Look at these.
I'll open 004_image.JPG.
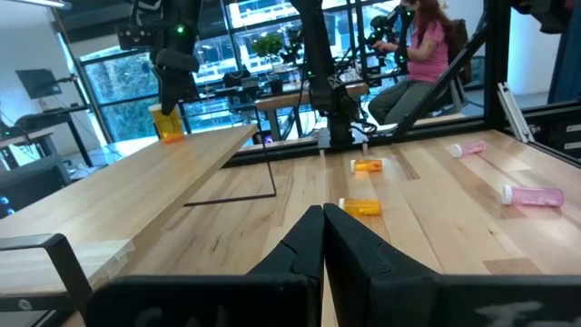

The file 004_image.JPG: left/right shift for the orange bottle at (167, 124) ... 22.3 centimeters to the left.
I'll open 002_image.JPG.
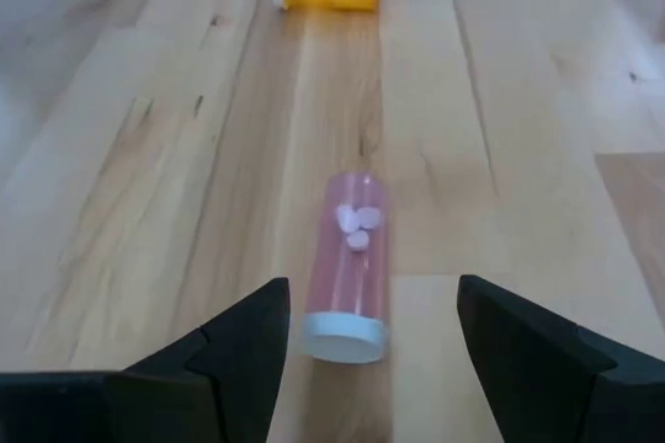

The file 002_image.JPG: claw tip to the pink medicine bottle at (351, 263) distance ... 3.5 centimeters.
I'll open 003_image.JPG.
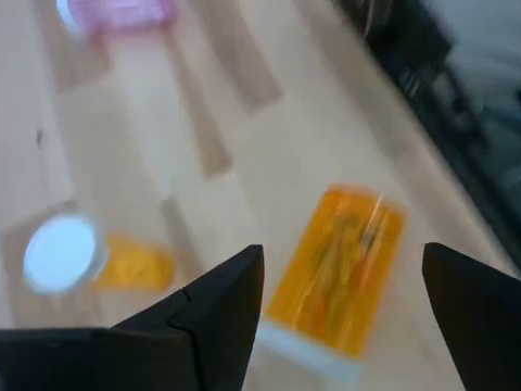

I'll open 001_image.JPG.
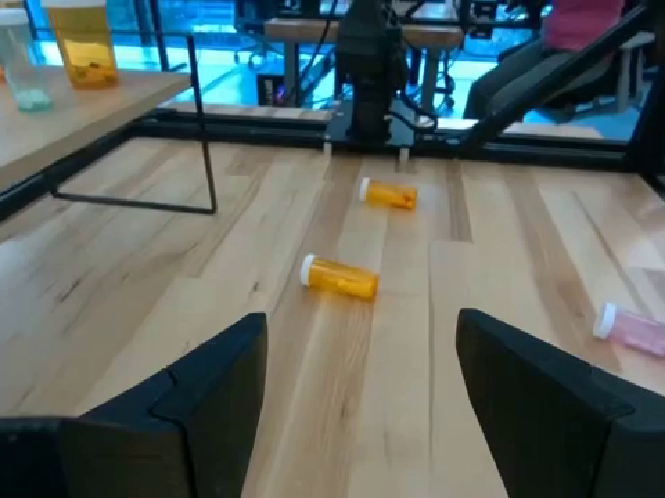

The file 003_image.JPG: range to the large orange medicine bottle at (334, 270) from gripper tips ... 5.8 centimeters.
